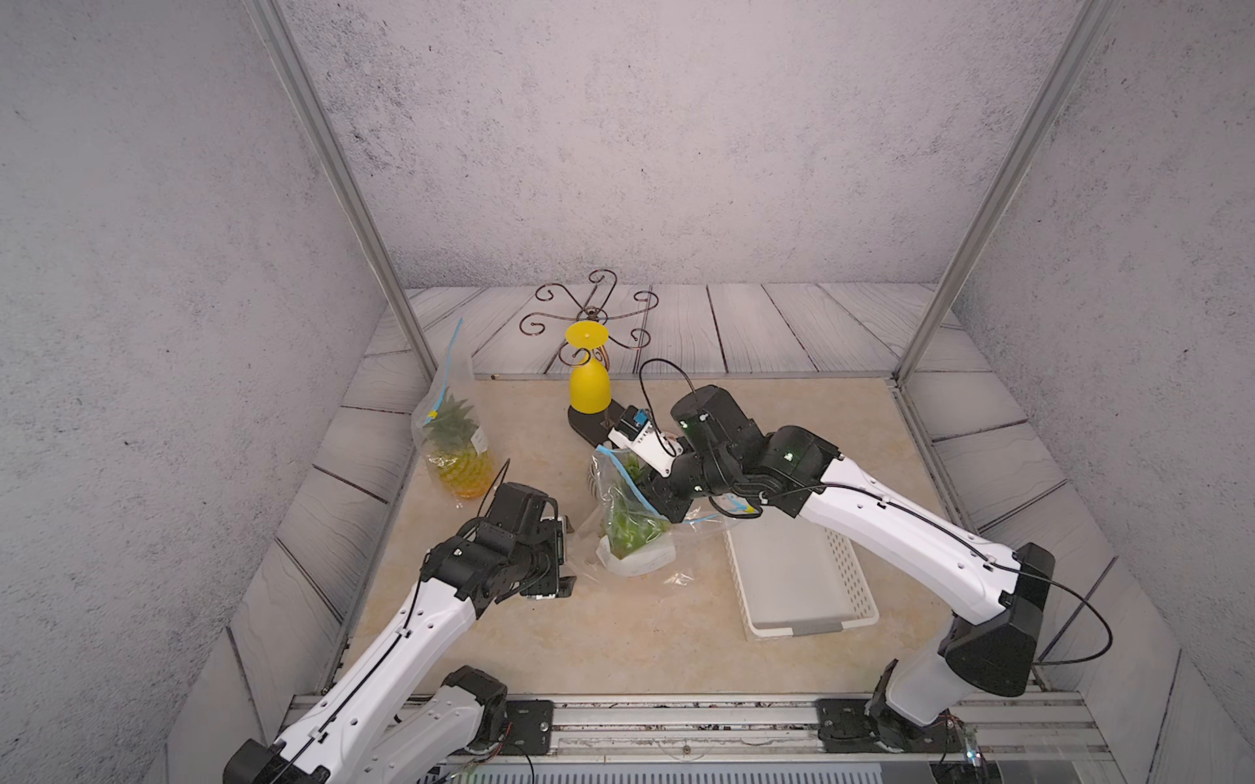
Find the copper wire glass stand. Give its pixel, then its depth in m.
(594, 420), 1.118 m
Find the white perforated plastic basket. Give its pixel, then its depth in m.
(791, 577), 0.878 m
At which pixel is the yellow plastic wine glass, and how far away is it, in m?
(589, 381), 0.919 m
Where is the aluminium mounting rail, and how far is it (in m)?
(541, 731), 0.740 m
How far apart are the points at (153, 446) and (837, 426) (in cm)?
115.6
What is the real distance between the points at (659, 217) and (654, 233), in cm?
3.5
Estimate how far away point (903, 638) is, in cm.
82.8
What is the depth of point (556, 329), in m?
0.87
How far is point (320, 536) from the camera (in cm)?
83.4
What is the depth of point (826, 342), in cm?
120.3
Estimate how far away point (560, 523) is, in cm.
72.7
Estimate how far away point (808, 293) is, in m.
1.10
